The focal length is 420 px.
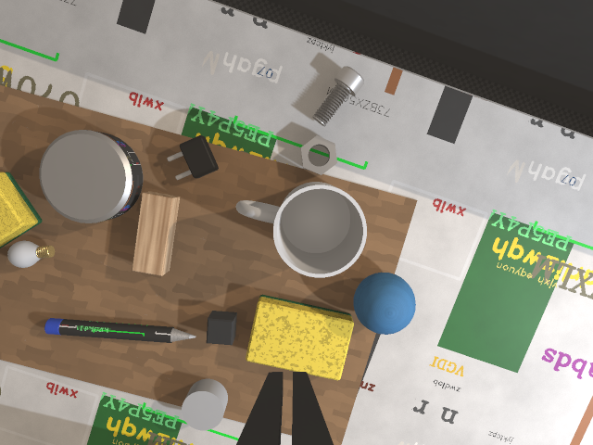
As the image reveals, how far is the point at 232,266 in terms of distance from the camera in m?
0.422

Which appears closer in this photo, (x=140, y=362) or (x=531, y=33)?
(x=140, y=362)

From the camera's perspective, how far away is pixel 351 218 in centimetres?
40.1

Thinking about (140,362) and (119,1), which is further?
(140,362)

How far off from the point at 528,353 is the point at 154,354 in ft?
1.274

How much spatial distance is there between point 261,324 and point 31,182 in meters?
0.268

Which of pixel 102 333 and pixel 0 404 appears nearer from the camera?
pixel 102 333

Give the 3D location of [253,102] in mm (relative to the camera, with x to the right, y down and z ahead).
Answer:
(-42, -116, 404)

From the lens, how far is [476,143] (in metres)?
0.407

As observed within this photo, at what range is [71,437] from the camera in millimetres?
449

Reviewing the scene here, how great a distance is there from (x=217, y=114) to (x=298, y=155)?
8.8cm

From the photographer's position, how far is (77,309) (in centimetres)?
42.9

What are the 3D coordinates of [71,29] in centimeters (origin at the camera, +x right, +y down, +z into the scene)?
(-21.3, -18.4, 39.7)

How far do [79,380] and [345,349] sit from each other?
282 mm

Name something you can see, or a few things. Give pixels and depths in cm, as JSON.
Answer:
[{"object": "mug", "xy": [314, 228], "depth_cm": 41.2}, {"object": "bolt", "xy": [339, 94], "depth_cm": 38.4}, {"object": "sponge", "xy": [299, 337], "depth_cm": 40.4}, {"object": "nut", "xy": [330, 150], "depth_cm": 39.0}, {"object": "block", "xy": [221, 327], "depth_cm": 40.4}, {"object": "ball", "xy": [384, 303], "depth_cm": 36.7}]

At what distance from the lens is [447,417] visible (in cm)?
44.3

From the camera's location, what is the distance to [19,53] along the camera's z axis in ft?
1.313

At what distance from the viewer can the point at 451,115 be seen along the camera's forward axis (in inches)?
15.89
